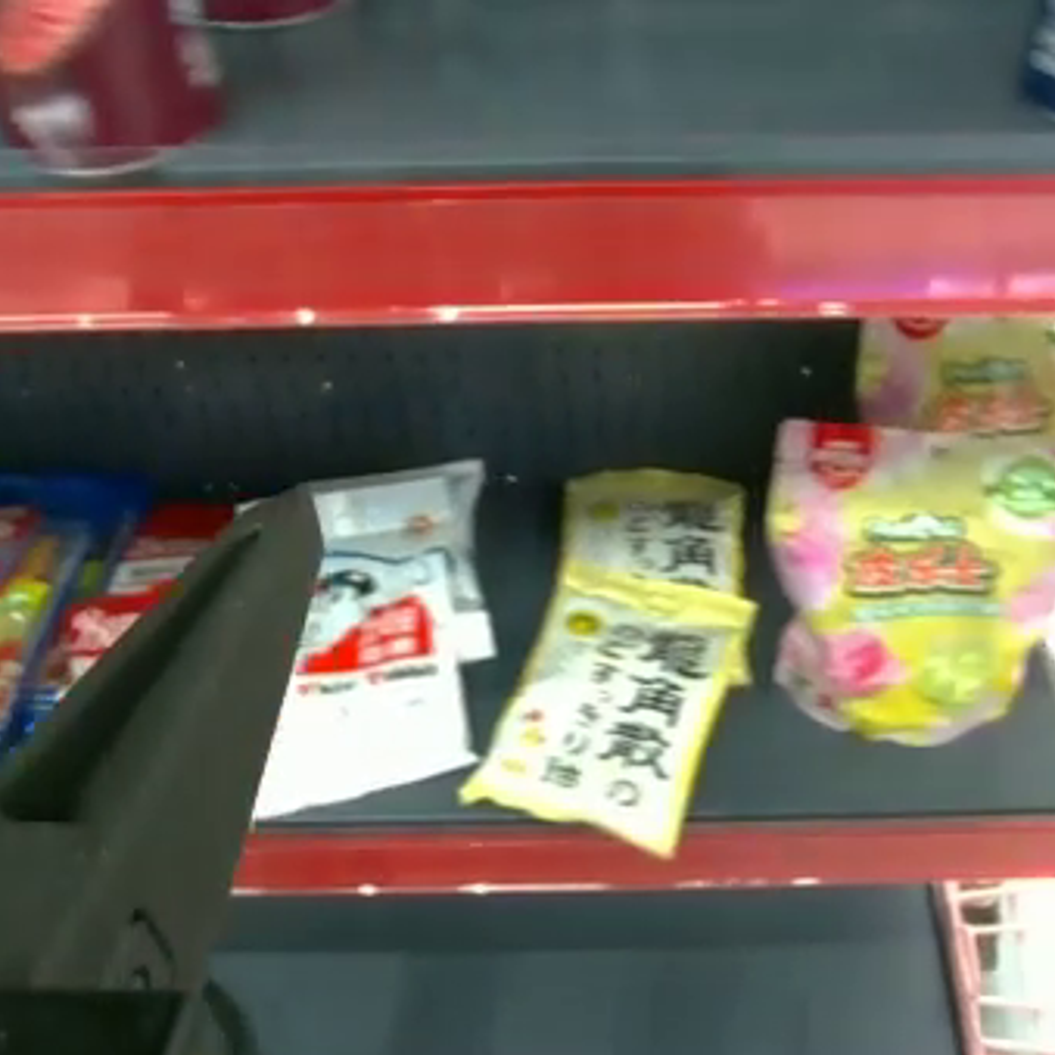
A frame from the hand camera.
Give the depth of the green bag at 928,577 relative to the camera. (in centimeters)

It's 57.5 centimeters away.

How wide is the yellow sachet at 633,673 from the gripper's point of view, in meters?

0.123 meters, roughly.

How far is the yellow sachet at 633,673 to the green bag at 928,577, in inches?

Looks like 7.6 inches.

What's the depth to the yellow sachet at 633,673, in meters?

0.656 meters or so.

